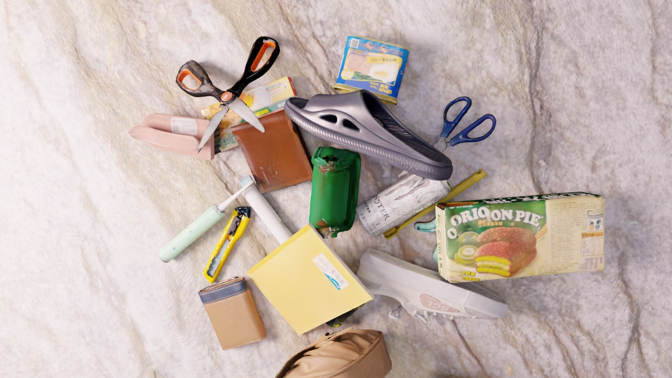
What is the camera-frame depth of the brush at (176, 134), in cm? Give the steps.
Edges: (128, 131), (215, 151)
Real span parallel to the image plane ≈ 14.1 cm
Span in the image = √((215 - 128)² + (151 - 131)²) = 89 px
Focal length ≈ 480 px
Distance = focal length · real span / span in the image = 480 · 14.1 / 89 = 76.0 cm
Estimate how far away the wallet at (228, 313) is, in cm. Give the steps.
Edges: (219, 282), (244, 345)
Real span parallel to the image plane ≈ 11.7 cm
Span in the image = √((244 - 219)² + (345 - 282)²) = 68 px
Distance = focal length · real span / span in the image = 480 · 11.7 / 68 = 82.6 cm
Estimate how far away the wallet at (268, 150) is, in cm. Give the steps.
Edges: (260, 117), (288, 186)
Real span parallel to the image plane ≈ 12.0 cm
Span in the image = √((288 - 260)² + (186 - 117)²) = 74 px
Distance = focal length · real span / span in the image = 480 · 12.0 / 74 = 77.8 cm
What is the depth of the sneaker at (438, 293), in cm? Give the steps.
Edges: (358, 266), (503, 317)
Real span parallel to the image plane ≈ 24.0 cm
Span in the image = √((503 - 358)² + (317 - 266)²) = 154 px
Distance = focal length · real span / span in the image = 480 · 24.0 / 154 = 74.8 cm
